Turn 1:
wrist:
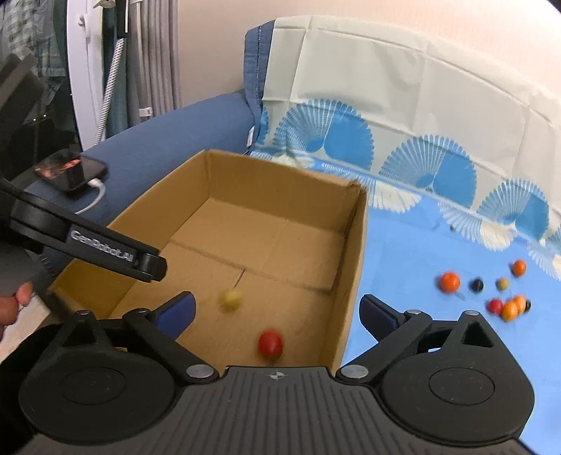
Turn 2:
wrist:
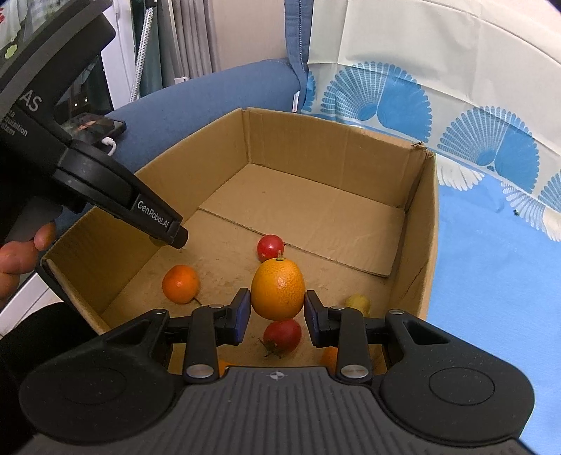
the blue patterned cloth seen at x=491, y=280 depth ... 27.8 cm
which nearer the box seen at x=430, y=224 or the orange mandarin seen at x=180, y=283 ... the box
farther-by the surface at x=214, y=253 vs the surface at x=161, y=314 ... 21.3 cm
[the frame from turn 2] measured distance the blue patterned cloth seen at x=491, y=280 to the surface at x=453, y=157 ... 33.1 cm
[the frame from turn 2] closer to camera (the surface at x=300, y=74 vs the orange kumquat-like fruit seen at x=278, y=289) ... the orange kumquat-like fruit seen at x=278, y=289
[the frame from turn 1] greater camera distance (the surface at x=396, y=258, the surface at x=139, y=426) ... the surface at x=396, y=258
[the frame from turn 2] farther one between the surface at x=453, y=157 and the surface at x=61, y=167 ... the surface at x=453, y=157
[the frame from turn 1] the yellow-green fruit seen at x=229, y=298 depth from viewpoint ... 32.8 cm
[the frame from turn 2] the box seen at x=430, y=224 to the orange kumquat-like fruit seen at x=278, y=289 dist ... 14.7 cm
